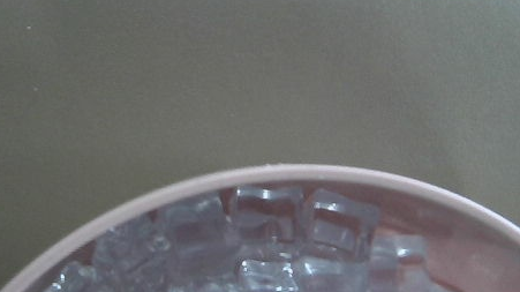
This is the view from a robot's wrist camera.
[request] Measure the ice at (x=341, y=223) to the pink bowl at (x=482, y=255), straight line.
(A) 43 millimeters
(B) 76 millimeters
[reply] A
[request] Could you tell me whether the ice at (x=341, y=223) would fit into a gap 10 millimeters wide?
(A) Yes
(B) No
[reply] B
[request] Tell me how far into the scene the ice at (x=341, y=223) sits, measured from the camera.
(A) 184 millimeters
(B) 327 millimeters
[reply] A
